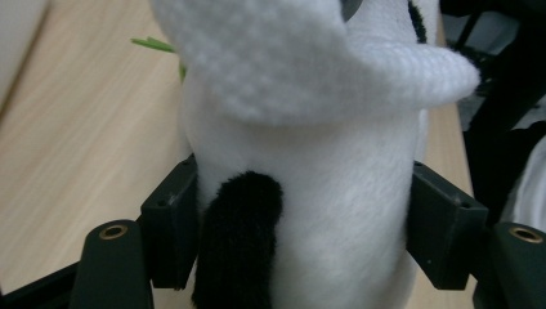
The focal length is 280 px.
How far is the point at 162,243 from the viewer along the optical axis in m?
0.070

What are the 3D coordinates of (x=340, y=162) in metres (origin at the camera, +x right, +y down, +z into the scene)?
(0.020, 0.002, 0.084)

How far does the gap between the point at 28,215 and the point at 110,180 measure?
0.051m

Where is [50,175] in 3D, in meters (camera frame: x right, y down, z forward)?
(-0.157, 0.015, 0.196)

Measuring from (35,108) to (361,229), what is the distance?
269 millimetres

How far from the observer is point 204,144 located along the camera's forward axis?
0.262ft

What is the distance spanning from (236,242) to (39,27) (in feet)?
1.090

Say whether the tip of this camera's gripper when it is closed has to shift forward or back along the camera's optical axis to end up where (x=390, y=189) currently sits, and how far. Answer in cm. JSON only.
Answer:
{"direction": "back", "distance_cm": 3.6}

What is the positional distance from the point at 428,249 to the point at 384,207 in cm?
1.7

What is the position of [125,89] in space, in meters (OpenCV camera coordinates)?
(-0.128, -0.057, 0.241)

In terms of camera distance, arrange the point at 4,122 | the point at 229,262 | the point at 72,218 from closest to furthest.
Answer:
the point at 229,262 < the point at 72,218 < the point at 4,122

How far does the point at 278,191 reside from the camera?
2.78 inches

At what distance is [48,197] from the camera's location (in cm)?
18.8

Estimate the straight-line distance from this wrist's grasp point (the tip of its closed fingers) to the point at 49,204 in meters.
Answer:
0.177

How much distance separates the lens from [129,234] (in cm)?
6.4

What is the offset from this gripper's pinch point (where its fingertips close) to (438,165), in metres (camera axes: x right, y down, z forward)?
(0.122, 0.001, 0.108)

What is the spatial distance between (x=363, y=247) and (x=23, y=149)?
24.7 centimetres

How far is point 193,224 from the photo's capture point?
0.271 ft

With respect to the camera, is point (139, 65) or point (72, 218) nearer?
point (72, 218)

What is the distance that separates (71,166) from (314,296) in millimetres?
204

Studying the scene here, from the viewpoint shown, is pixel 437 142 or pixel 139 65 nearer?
pixel 437 142

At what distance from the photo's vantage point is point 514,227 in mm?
65

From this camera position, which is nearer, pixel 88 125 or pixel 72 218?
pixel 72 218

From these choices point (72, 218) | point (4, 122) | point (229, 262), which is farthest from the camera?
point (4, 122)

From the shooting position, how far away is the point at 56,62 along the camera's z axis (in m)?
0.252

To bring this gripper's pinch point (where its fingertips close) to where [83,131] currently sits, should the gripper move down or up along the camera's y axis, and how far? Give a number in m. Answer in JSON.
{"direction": "up", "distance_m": 0.025}

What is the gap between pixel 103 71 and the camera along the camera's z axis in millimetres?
250
